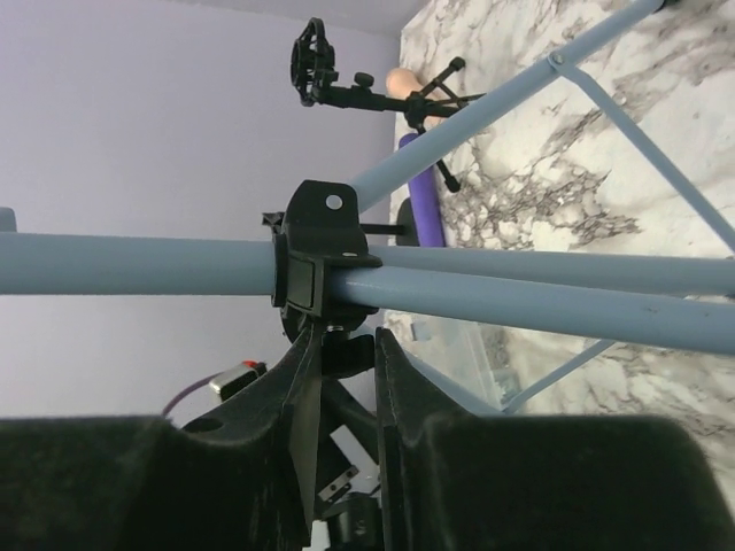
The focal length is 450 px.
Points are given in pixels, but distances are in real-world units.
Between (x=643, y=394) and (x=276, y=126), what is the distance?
2.300 feet

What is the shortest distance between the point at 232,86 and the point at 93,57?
0.702ft

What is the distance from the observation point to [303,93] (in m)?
0.55

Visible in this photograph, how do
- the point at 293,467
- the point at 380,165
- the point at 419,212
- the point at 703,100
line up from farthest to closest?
the point at 419,212 > the point at 703,100 > the point at 380,165 > the point at 293,467

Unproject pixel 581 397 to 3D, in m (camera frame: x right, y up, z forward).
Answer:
(0.179, -0.101, 0.380)

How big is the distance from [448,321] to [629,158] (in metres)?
0.26

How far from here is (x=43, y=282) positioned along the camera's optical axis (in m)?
0.14

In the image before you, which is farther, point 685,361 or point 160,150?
point 160,150

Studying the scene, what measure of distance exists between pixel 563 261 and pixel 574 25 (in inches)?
13.31

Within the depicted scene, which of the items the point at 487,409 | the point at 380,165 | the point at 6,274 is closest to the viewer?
the point at 6,274

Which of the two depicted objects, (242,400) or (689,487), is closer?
(689,487)

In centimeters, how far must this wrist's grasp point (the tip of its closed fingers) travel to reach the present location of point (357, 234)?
3.5

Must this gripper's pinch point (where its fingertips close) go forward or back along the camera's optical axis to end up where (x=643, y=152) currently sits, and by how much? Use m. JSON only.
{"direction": "forward", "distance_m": 0.072}

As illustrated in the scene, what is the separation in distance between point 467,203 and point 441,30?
0.910ft

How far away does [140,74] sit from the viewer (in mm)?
732

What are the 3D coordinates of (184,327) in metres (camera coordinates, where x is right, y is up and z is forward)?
(-0.334, -0.088, 0.803)

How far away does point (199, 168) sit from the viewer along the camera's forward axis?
776 mm

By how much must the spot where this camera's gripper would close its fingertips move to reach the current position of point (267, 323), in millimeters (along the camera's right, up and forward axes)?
(-189, -64, 695)

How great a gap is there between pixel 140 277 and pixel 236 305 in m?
0.71

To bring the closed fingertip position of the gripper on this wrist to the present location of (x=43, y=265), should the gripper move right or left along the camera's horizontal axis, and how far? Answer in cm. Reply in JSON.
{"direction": "left", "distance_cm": 9.2}

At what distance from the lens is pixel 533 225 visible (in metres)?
0.44

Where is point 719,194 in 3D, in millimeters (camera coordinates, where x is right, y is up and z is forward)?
(215, 52, 274)

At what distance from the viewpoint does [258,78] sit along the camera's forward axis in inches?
30.86

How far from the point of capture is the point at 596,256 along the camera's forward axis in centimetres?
16.2

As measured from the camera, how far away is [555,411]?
1.349 ft

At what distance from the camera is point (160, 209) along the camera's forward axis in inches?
30.21
